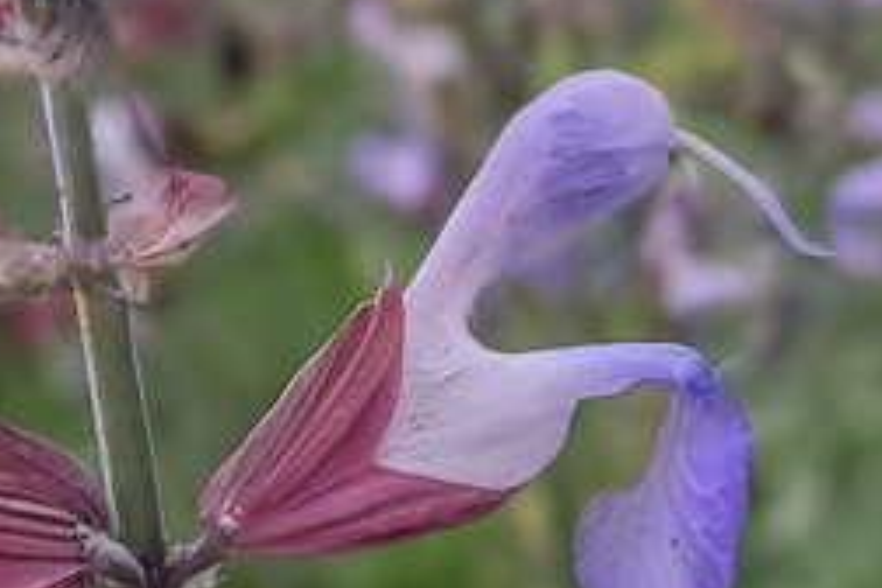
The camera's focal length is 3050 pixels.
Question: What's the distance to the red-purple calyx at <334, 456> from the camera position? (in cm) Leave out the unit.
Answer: 12.2

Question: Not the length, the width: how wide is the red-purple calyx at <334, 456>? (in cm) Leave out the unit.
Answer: 0.8

